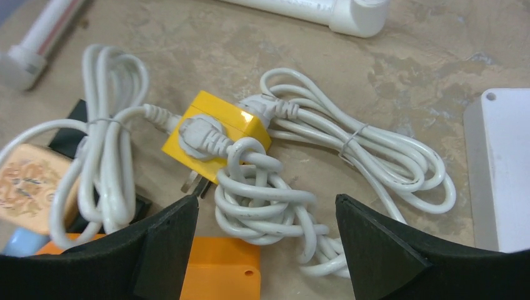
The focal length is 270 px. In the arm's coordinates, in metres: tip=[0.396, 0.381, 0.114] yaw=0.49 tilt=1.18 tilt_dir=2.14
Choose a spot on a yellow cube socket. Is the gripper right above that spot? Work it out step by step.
Yellow cube socket: pixel (235, 120)
Spot straight below the gripper: (271, 207)
Offset right in the picture ≈ -0.027 m
Offset up in the picture ≈ 0.063 m
Picture right, in the arm's axes = (cos(yaw), sin(yaw)) = (cos(0.49), sin(0.49)) = (0.882, 0.471)
Picture up, in the arm's axes = (-sin(yaw), cos(yaw)) = (-0.471, 0.882)
Move = offset right · picture right + offset up · picture up = -0.027 · (0.882, 0.471) + 0.063 · (-0.471, 0.882) = (-0.053, 0.043) m
New position = tip + move = (0.396, 0.381) + (-0.053, 0.043) = (0.343, 0.424) m
Distance to move = √((-0.053)² + 0.043²) = 0.068 m
Lined up (within 0.02 m)? 0.068 ≥ 0.02, so no
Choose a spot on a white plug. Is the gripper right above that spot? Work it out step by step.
White plug: pixel (199, 134)
Spot straight below the gripper: (271, 207)
Offset right in the picture ≈ -0.045 m
Offset up in the picture ≈ 0.045 m
Picture right, in the arm's axes = (cos(yaw), sin(yaw)) = (cos(0.49), sin(0.49)) = (0.882, 0.471)
Picture up, in the arm's axes = (-sin(yaw), cos(yaw)) = (-0.471, 0.882)
Move = offset right · picture right + offset up · picture up = -0.045 · (0.882, 0.471) + 0.045 · (-0.471, 0.882) = (-0.061, 0.018) m
New position = tip + move = (0.396, 0.381) + (-0.061, 0.018) = (0.335, 0.399) m
Distance to move = √((-0.061)² + 0.018²) = 0.064 m
Lined up (within 0.02 m)? 0.064 ≥ 0.02, so no
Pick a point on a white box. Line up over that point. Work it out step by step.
White box: pixel (500, 169)
Spot straight below the gripper: (271, 207)
Offset right in the picture ≈ 0.156 m
Offset up in the picture ≈ 0.029 m
Picture right, in the arm's axes = (cos(yaw), sin(yaw)) = (cos(0.49), sin(0.49)) = (0.882, 0.471)
Picture up, in the arm's axes = (-sin(yaw), cos(yaw)) = (-0.471, 0.882)
Move = offset right · picture right + offset up · picture up = 0.156 · (0.882, 0.471) + 0.029 · (-0.471, 0.882) = (0.124, 0.099) m
New position = tip + move = (0.396, 0.381) + (0.124, 0.099) = (0.520, 0.480) m
Distance to move = √(0.124² + 0.099²) = 0.159 m
Lined up to begin with (within 0.02 m)? 0.159 ≥ 0.02, so no
